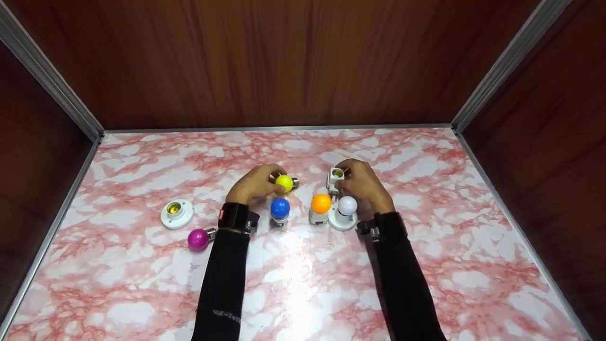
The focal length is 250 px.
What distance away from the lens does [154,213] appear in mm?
603

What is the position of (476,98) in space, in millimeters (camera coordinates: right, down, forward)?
(568, -237, 795)

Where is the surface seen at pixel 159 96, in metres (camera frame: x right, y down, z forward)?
(-0.391, -0.215, 0.704)

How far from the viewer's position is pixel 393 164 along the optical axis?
0.737m

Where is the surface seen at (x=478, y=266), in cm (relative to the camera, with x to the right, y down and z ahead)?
(41.8, 21.6, 57.7)

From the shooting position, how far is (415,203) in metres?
0.667

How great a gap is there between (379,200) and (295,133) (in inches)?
14.22

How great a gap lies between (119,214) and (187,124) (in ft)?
1.091

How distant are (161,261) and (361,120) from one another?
70.4 centimetres

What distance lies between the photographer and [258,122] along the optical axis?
814 mm

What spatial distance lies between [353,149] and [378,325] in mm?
460

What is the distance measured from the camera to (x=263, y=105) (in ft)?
2.512

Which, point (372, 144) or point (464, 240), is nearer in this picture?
point (464, 240)

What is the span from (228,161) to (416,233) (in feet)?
1.740

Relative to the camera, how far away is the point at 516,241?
2.033ft

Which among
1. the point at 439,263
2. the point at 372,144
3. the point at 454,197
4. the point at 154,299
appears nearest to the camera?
the point at 154,299

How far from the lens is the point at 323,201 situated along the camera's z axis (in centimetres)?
56.2

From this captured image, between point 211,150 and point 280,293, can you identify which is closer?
point 280,293

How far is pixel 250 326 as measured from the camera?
0.481 metres

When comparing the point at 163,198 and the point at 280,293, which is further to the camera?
the point at 163,198

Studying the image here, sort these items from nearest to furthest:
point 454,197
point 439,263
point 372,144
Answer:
point 439,263 < point 454,197 < point 372,144

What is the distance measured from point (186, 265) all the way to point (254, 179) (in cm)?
23.7

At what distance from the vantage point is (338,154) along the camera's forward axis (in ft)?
2.451
